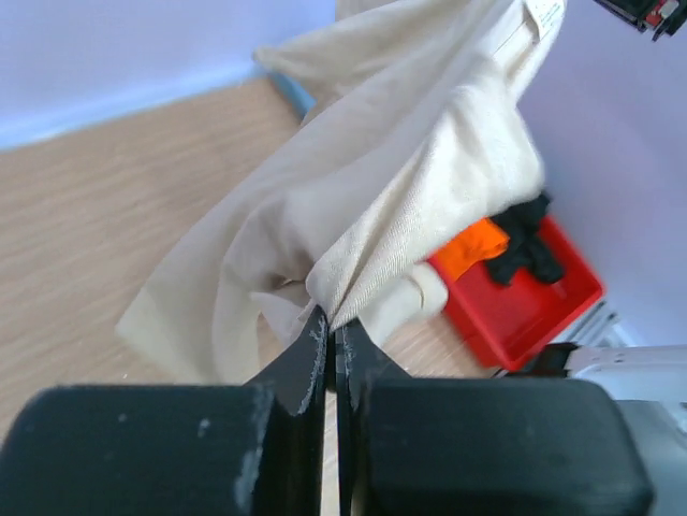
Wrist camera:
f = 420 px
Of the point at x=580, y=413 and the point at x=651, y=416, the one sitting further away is the point at x=651, y=416.
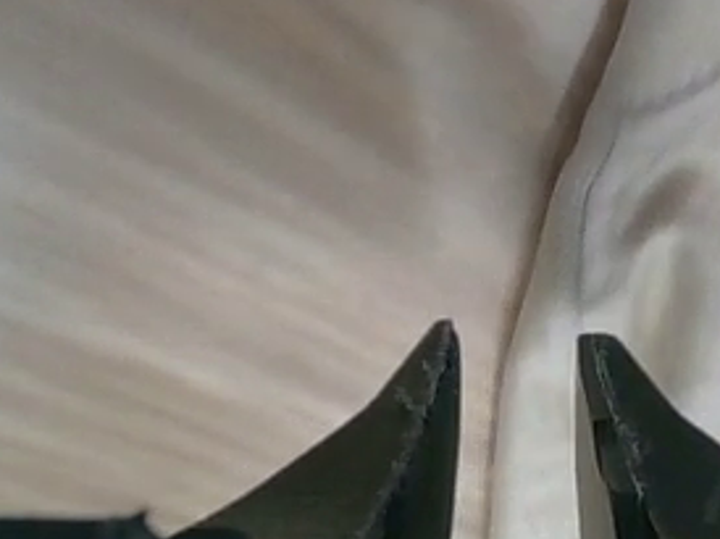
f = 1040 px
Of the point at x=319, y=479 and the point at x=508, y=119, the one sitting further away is the point at x=508, y=119.
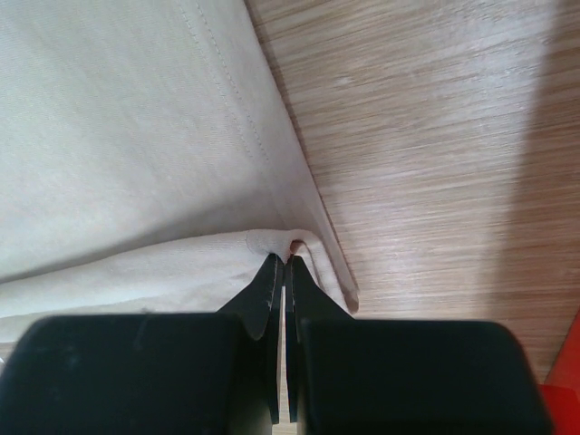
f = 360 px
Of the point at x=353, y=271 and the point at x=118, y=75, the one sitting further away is the point at x=353, y=271.
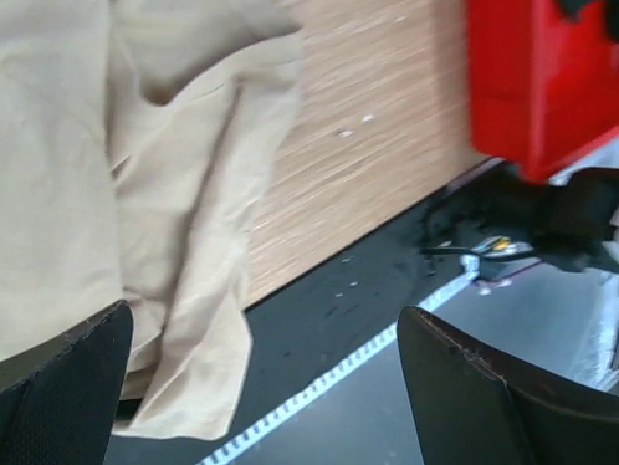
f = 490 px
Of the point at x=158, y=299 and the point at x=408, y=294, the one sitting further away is the point at x=408, y=294.
